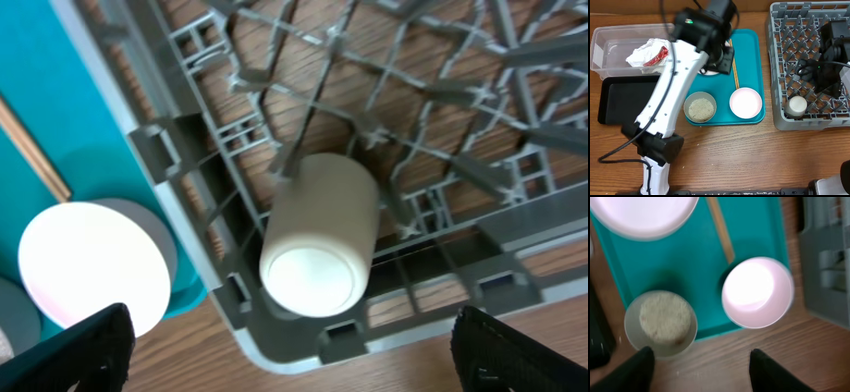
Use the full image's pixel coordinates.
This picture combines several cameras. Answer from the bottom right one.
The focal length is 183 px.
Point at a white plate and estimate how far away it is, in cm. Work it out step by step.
Location: (644, 210)
Edges: (595, 215), (689, 215)
Span in the image = 689 - 595 = 94 px
Actual span ~ 14.8 cm
Depth = focal length * actual span / span in the image = 183 * 14.8 / 94 = 28.8 cm
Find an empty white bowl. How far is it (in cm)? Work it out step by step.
Location: (757, 292)
Edges: (758, 257), (758, 328)
Span in the image = 328 - 257 = 71 px
Actual span ~ 12.1 cm
Depth = focal length * actual span / span in the image = 183 * 12.1 / 71 = 31.2 cm
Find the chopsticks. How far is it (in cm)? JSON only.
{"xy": [718, 227], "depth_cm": 30.8}
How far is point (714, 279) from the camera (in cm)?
33.5
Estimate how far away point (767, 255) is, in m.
0.331
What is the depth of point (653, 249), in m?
0.317
